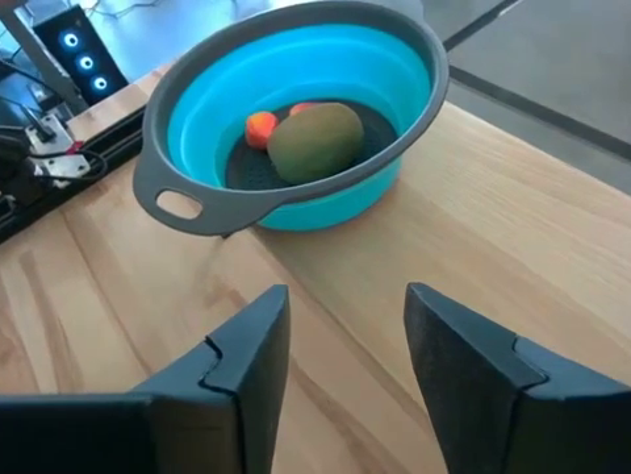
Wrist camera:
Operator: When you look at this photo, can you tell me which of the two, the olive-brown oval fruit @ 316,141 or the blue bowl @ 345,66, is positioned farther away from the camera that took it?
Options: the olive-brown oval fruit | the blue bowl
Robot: the blue bowl
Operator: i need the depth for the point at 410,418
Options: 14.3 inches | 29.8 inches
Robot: 14.3 inches
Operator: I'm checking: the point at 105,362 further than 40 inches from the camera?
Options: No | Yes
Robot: No
